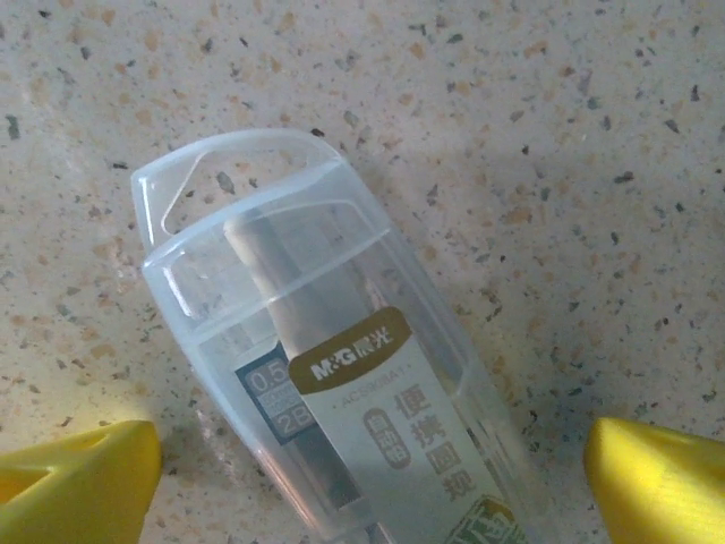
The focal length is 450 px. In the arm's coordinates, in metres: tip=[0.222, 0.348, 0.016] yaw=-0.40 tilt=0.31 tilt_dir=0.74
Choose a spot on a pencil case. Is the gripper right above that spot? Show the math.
Pencil case: at (340, 397)
Going straight down, the gripper lands at: (370, 441)
Gap right in the picture ≈ -0.006 m
Gap up in the picture ≈ 0.018 m
Picture right, in the arm's axes = (cos(yaw), sin(yaw)) = (cos(-0.40), sin(-0.40)) = (0.921, -0.389)
Picture up, in the arm's axes = (-sin(yaw), cos(yaw)) = (0.389, 0.921)
Move = gap right * picture right + gap up * picture up = -0.006 * (0.921, -0.389) + 0.018 * (0.389, 0.921) = (0.001, 0.019) m
Goal = tip + move = (0.222, 0.348) + (0.001, 0.019) = (0.223, 0.367) m
Distance to move = sqrt(0.001^2 + 0.019^2) = 0.019 m
Lined up (within 0.02 m)? 0.019 < 0.02, so yes
